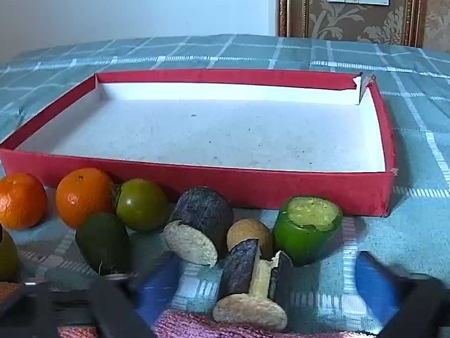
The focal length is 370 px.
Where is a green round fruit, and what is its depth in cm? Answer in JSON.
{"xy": [141, 205], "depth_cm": 20.8}
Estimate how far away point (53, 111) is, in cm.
32.7
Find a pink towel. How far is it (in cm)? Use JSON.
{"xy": [206, 335], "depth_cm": 14.1}
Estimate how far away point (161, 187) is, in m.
0.235
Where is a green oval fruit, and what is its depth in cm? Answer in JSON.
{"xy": [100, 238], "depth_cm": 18.3}
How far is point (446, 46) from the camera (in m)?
1.012
